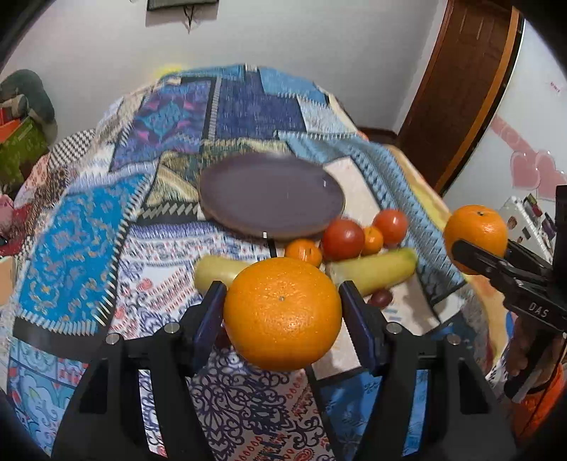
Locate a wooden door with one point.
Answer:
[467, 88]

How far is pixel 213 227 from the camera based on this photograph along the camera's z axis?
23.6 cm

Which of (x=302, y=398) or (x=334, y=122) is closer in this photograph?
(x=302, y=398)

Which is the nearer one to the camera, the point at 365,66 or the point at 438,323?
the point at 438,323

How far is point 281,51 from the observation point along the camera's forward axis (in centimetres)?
107.5

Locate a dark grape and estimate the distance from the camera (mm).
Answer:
(381, 298), 190 mm

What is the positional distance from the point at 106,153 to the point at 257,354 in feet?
1.480

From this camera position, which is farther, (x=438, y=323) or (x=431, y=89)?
(x=431, y=89)

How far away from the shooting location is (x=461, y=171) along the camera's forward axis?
3.171ft

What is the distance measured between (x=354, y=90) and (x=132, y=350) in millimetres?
1995

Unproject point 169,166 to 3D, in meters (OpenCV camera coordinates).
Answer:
(-0.175, -0.095, 0.291)

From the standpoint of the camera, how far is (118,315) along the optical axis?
14.3cm

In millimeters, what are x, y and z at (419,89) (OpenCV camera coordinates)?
(1340, -1386, 1522)

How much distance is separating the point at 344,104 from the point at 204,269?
1.890 metres

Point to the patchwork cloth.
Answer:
[78, 241]

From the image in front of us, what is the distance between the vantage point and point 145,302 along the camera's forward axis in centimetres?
15.9

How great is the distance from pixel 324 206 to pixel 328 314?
7.92 inches

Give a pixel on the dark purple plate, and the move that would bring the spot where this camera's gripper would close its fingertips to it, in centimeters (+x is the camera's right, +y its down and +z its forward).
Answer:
(270, 198), offset (-1.7, -7.5, 15.5)

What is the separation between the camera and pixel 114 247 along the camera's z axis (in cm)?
19.0

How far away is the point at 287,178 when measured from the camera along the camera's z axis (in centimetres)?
31.8

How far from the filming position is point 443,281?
0.726 ft
